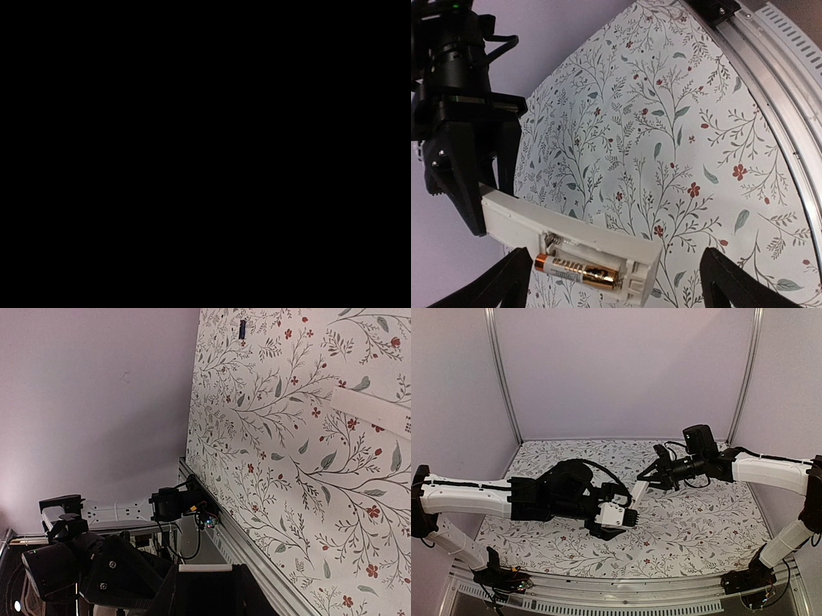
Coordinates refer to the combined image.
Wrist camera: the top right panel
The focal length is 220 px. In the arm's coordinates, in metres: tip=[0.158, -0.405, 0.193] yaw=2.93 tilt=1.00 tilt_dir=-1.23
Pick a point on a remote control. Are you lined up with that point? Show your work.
Remote control: pixel (520, 222)
Where the gripper would land if lowered straight down: (618, 263)
Error right in the picture ~ -0.052 m
Error up in the picture ~ 0.018 m
Picture right, in the arm's axes = (cos(yaw), sin(yaw)) = (cos(2.93), sin(2.93)) = (-0.978, 0.210)
Picture up, in the arm's axes = (-sin(yaw), cos(yaw)) = (-0.210, -0.978)
Move = error right * picture right + error up * picture up = -0.052 * (-0.978, 0.210) + 0.018 * (-0.210, -0.978) = (0.047, -0.029) m
Goal = tip + move = (0.158, -0.405) + (0.047, -0.029) = (0.205, -0.434) m
Length of the move = sqrt(0.047**2 + (-0.029)**2) = 0.055 m
Lined up (within 0.02 m)? 0.055 >= 0.02, so no
